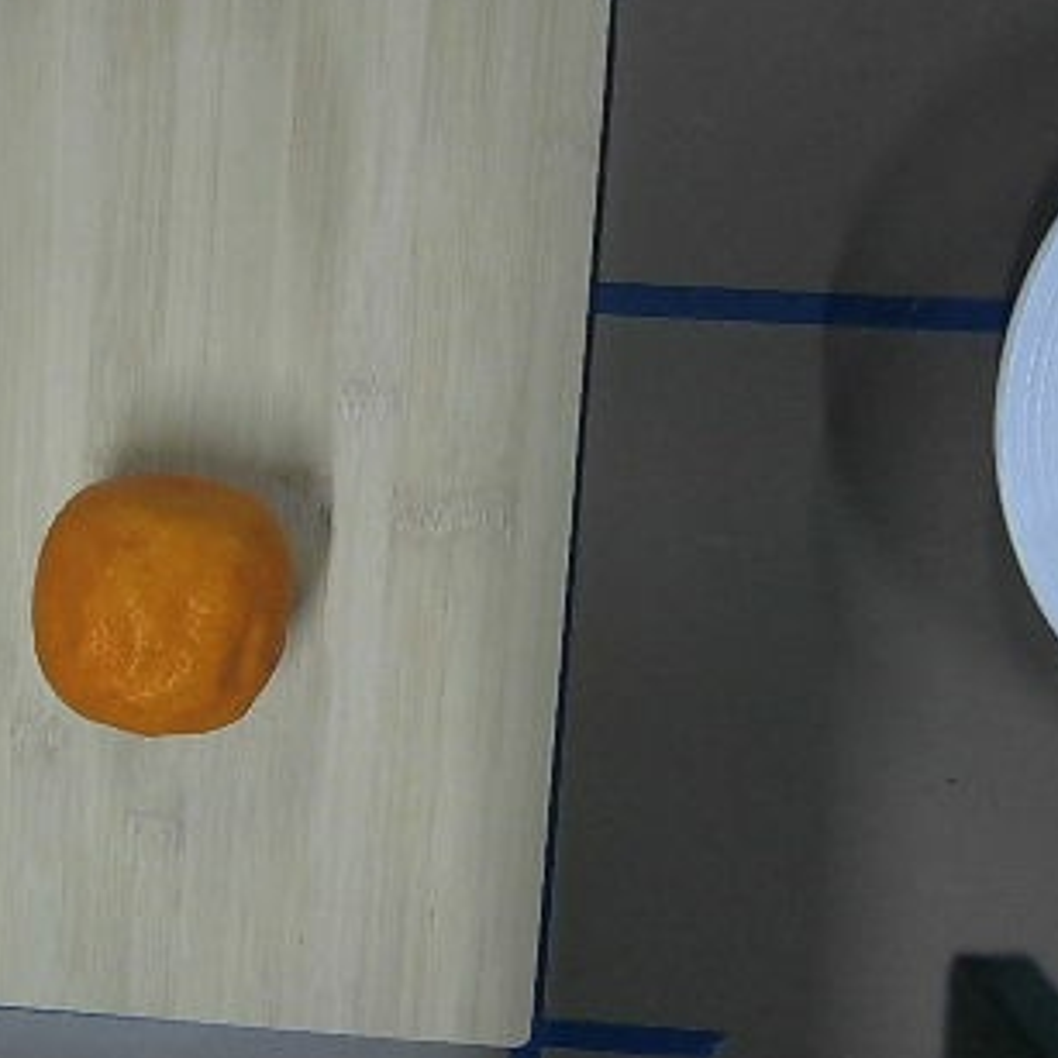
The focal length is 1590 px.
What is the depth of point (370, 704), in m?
0.500
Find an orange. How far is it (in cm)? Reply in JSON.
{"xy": [163, 601], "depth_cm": 43.5}
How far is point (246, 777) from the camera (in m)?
0.504
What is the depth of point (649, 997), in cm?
51.3
